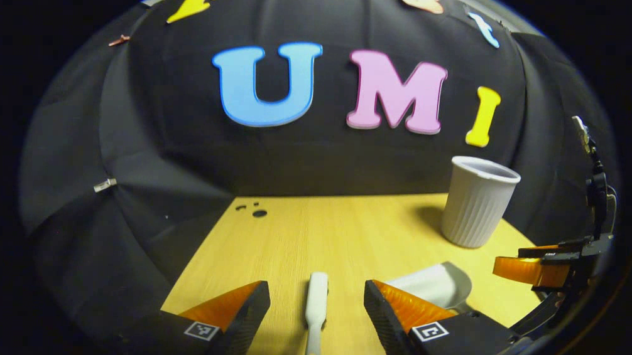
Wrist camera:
> Say the depth of the pale wooden desktop located at 320,235.
0.408 metres
> Calculate the distance from the spot at 378,231 to the spot at 319,105.
0.382 metres
> Which has the lower depth value, the spot at 275,318 or the spot at 217,244?
the spot at 275,318
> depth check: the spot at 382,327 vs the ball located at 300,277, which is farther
no ball in view
